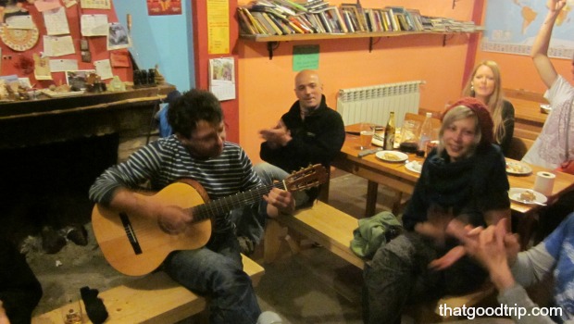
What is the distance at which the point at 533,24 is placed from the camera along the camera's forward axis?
15.0 ft

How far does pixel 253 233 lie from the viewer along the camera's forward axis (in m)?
2.54

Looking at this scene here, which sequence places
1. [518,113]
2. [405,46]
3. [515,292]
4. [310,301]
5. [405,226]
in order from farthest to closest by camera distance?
[405,46], [518,113], [310,301], [405,226], [515,292]

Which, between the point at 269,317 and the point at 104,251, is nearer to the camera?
the point at 269,317

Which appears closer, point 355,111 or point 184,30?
point 184,30

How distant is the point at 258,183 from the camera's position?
6.52 ft

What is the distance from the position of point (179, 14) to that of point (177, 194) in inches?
67.1

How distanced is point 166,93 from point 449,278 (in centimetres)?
206

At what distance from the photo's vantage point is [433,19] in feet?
14.4

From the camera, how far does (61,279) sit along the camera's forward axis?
257 cm

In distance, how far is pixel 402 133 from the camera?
9.39ft

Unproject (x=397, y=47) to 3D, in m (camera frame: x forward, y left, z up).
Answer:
(4.37, -1.07, 1.10)

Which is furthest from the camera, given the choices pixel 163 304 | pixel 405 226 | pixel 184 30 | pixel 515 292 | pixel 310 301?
pixel 184 30

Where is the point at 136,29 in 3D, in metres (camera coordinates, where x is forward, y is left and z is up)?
(2.98, 0.99, 0.88)

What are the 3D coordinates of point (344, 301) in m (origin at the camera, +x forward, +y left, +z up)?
(2.44, -0.31, -0.75)

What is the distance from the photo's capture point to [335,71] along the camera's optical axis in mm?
3936

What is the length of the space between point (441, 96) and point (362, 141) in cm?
267

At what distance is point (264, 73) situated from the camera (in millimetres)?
3510

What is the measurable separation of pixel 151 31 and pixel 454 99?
3606 mm

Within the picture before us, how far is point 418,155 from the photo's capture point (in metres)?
2.62

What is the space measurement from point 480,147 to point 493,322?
2.31 ft

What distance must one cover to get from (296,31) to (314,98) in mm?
914

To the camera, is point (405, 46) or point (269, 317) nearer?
point (269, 317)
